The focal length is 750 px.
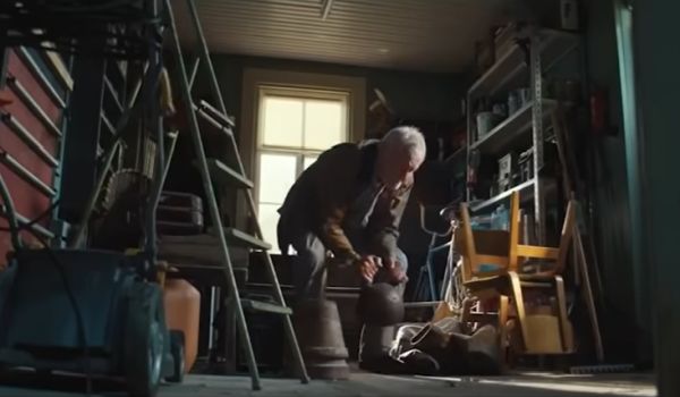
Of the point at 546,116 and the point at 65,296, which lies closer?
the point at 65,296

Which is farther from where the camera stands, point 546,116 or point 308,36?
point 308,36

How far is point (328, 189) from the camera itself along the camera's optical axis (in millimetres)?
3068

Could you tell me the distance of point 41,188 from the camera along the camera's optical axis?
10.6 ft

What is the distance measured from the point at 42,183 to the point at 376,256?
1484 millimetres

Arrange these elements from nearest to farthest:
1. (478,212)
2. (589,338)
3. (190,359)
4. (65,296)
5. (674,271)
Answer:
1. (674,271)
2. (65,296)
3. (190,359)
4. (589,338)
5. (478,212)

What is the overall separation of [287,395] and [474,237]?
2469 mm

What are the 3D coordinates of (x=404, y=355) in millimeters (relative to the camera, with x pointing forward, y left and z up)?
(3271, -280, -687)

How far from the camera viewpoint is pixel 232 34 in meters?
5.98

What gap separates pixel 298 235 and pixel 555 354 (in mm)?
1594

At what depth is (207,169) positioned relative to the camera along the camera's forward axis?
222 centimetres

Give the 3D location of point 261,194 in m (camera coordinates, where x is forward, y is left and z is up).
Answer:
(6.29, 0.66, 0.03)

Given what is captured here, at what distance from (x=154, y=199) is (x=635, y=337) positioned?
3.03m

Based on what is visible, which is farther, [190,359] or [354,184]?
[354,184]

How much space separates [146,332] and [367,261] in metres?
1.58

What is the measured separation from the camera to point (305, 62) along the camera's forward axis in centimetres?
648

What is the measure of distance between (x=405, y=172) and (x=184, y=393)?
1.65 m

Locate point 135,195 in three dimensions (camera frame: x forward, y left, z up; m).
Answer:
(3.11, 0.85, 0.01)

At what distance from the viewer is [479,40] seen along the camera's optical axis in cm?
591

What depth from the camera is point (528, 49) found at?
464 centimetres

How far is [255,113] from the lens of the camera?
6309 millimetres

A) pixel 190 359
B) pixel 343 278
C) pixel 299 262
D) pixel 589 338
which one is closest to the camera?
pixel 190 359

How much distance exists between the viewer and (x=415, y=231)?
6.22 meters
